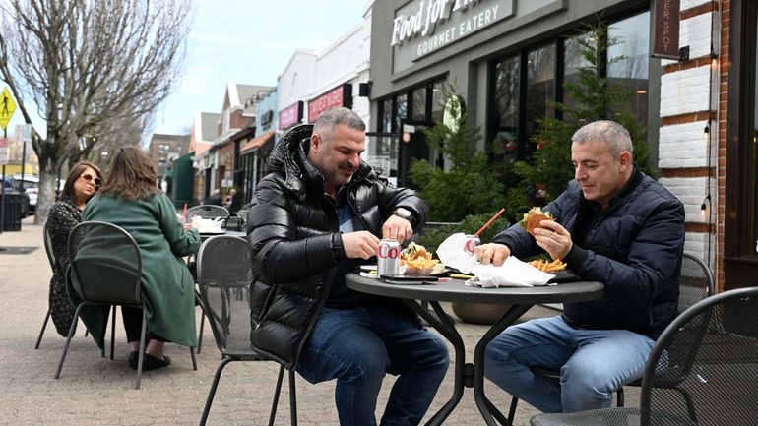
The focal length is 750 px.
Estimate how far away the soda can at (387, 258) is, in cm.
286.3
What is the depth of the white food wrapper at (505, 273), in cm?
277.9
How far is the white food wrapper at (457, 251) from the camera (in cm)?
326.8
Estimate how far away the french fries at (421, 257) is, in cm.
309.4
